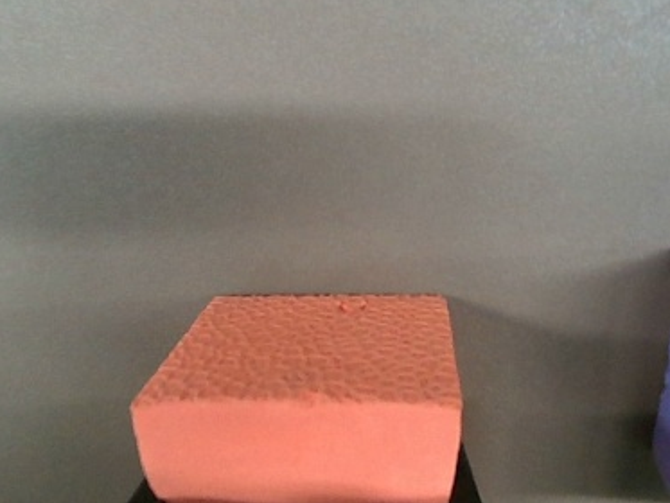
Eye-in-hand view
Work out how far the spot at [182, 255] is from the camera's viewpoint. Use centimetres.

18.0 centimetres.

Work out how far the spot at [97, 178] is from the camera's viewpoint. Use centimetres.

17.7 centimetres.

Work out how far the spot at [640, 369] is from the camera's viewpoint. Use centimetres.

17.3 centimetres.

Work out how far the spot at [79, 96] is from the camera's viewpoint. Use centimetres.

17.2 centimetres.

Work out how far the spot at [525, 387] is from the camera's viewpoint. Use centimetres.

17.8 centimetres.

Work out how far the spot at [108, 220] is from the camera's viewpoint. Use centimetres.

18.0 centimetres.

